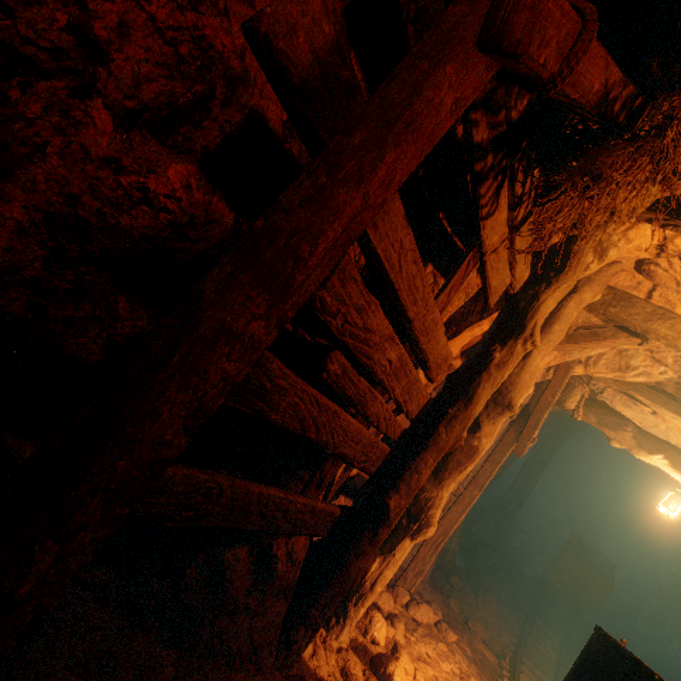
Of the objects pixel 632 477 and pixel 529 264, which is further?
pixel 632 477

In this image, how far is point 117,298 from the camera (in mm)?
1649

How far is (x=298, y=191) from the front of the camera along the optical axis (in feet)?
4.23

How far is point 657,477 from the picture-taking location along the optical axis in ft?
49.9

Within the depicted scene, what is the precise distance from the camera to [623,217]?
251 centimetres

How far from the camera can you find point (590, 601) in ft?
32.0

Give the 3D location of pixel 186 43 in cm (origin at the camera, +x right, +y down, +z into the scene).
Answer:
(-46, -88, 127)

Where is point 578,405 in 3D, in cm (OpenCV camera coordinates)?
(348, 92, 673)

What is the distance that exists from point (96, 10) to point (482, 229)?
2.03m

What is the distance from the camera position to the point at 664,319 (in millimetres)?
4547

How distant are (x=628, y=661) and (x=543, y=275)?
255 centimetres

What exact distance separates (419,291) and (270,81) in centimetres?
139

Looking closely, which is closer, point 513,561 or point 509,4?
point 509,4

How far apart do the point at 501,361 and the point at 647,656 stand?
1189 cm

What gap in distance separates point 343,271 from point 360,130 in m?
0.58

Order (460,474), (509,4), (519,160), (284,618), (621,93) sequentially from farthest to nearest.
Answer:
(460,474) → (284,618) → (519,160) → (621,93) → (509,4)

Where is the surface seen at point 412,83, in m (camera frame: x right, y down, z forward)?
(0.22, -0.78, 1.31)

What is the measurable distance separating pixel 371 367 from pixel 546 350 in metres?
2.82

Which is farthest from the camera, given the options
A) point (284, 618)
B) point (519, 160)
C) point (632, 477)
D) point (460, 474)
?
point (632, 477)

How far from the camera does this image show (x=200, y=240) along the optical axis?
63.8 inches

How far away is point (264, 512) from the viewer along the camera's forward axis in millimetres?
2359

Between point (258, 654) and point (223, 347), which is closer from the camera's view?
point (223, 347)

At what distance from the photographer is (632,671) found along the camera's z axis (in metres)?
2.73
